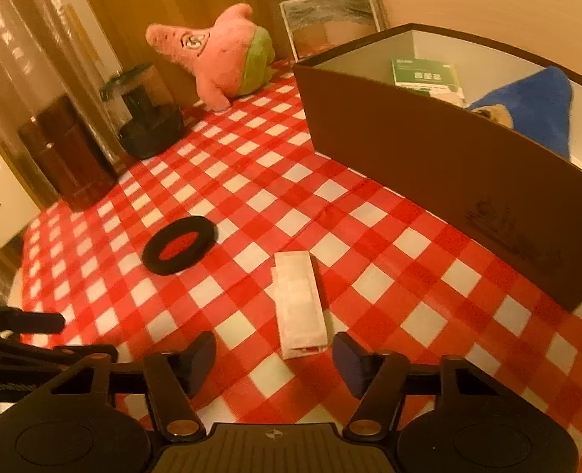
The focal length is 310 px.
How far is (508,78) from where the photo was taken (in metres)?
0.30

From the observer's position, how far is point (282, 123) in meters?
0.45

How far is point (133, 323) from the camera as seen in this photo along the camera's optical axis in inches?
10.63

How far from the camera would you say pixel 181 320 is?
261 millimetres

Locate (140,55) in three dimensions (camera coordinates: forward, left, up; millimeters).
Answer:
(475, 283, 360)

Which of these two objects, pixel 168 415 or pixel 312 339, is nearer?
pixel 168 415

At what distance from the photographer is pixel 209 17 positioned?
51.5 centimetres

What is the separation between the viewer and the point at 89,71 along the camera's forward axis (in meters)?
0.97

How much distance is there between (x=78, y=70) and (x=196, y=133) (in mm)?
1016

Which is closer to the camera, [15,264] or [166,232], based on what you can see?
[166,232]

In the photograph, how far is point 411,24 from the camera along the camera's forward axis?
361mm

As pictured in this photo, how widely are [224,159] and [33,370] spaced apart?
0.36 metres

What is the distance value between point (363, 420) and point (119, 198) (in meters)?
0.49

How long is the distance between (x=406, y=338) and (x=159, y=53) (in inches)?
23.60

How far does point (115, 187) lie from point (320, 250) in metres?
0.39

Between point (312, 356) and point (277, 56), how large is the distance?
0.67 meters

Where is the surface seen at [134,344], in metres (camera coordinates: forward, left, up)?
(0.253, 0.148, -0.100)

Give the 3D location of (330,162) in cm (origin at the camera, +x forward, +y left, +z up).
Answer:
(36.0, -4.7, 8.8)

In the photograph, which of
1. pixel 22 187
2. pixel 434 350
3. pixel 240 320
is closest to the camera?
pixel 434 350

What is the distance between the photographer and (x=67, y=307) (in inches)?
11.98

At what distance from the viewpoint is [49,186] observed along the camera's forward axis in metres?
1.08

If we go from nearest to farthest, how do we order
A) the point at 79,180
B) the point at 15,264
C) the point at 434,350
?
the point at 434,350 → the point at 79,180 → the point at 15,264
